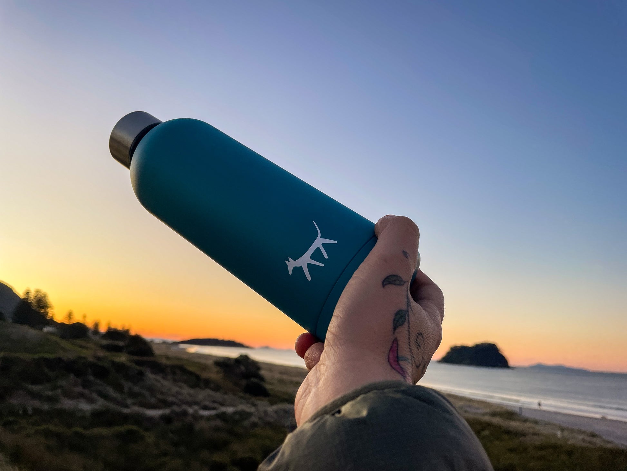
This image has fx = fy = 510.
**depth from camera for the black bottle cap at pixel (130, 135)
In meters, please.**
0.397 meters.

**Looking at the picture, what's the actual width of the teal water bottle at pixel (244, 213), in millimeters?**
77 millimeters.

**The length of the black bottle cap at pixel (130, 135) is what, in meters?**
0.044 meters.

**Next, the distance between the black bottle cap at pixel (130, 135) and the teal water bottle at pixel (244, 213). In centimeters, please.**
13.0 centimeters.

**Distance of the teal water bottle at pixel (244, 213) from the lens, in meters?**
0.338 meters.

